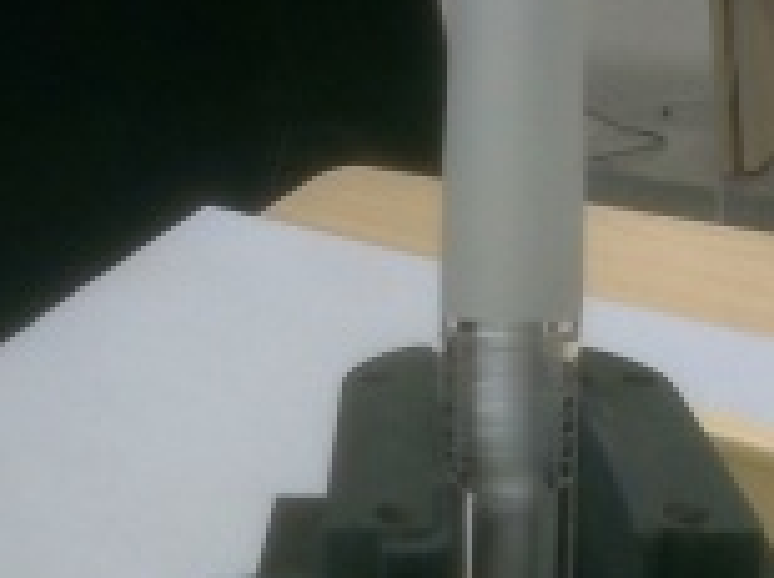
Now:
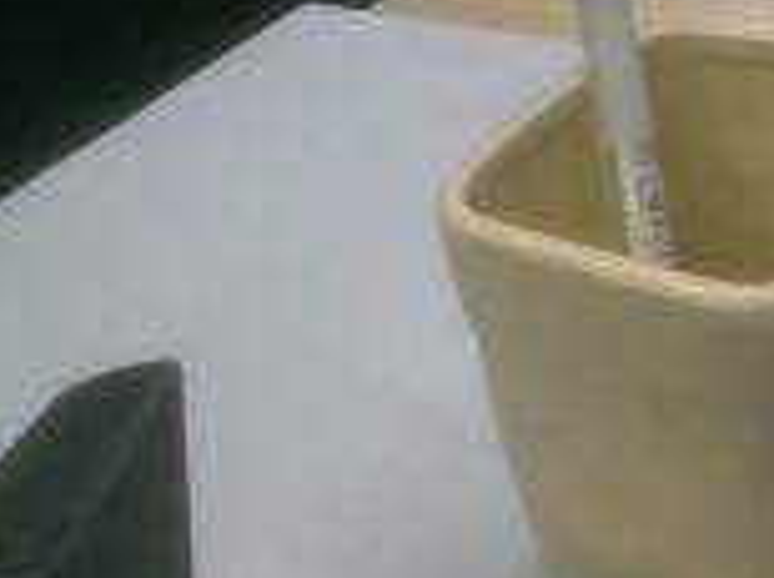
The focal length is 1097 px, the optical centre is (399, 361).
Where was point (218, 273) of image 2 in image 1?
[103, 541]
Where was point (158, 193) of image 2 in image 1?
[41, 433]
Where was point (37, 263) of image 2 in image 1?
out of view
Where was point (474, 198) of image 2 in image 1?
out of view
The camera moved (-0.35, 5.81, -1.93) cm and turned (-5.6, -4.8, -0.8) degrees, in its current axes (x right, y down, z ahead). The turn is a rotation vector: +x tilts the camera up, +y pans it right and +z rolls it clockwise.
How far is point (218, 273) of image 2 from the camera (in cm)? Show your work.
In image 1: (103, 541)
Lens distortion: small
Without the rotation = (103, 541) rotated by (5.6, 4.8, 0.8) degrees = (201, 427)
Shift in y = 427 - 273 = 154 px
Pixels from centre = 427 - 361 = 66 px
Depth = (focal length * move down - pixels from centre * move ahead) / shift = (1097 * 5.81 - 66 * (-1.93)) / 154 = (6373.57 - (-127.38)) / 154 = 6500.95 / 154 = 42.2 cm
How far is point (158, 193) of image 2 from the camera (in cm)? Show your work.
In image 1: (41, 433)
Lens distortion: small
Without the rotation = (41, 433) rotated by (5.6, 4.8, 0.8) degrees = (140, 321)
Shift in y = 321 - 193 = 128 px
Pixels from centre = 321 - 361 = -40 px
Depth = (focal length * move down - pixels from centre * move ahead) / shift = (1097 * 5.81 - (-40) * (-1.93)) / 128 = (6373.57 - 77.2) / 128 = 6296.37 / 128 = 49.2 cm
